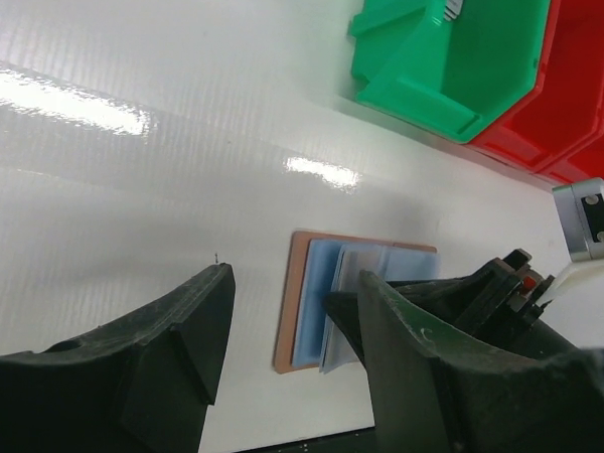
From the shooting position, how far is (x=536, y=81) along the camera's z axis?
11.09 inches

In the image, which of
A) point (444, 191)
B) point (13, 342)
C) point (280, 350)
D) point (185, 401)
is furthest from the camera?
point (444, 191)

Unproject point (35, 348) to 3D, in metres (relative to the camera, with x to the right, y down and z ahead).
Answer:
(-0.142, 0.065, 0.209)

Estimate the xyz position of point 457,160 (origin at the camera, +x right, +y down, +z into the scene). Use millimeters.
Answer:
(147, -63, 372)

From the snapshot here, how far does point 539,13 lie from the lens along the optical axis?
0.905 feet

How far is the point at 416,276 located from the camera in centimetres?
35.3

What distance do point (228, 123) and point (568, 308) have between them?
1.841 ft

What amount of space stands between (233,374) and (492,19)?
0.33 metres

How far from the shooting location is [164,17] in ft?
0.72

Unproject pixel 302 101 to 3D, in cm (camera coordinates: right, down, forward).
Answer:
(0.0, -8.6, 27.2)

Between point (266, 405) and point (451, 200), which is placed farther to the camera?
point (451, 200)

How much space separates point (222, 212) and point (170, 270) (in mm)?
47

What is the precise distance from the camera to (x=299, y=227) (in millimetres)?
284

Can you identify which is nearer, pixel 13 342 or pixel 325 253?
pixel 13 342

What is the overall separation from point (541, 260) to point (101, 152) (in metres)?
0.50

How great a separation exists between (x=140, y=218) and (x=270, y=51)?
133 mm

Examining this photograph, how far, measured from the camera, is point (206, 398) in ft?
0.37

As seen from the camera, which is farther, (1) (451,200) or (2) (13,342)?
(1) (451,200)

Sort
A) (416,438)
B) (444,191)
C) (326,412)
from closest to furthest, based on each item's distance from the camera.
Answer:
(416,438) → (326,412) → (444,191)

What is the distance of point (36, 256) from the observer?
20.4 centimetres

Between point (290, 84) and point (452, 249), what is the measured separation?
0.752 feet

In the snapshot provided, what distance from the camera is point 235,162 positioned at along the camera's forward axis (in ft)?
0.83

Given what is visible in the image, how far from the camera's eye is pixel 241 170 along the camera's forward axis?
0.835 ft
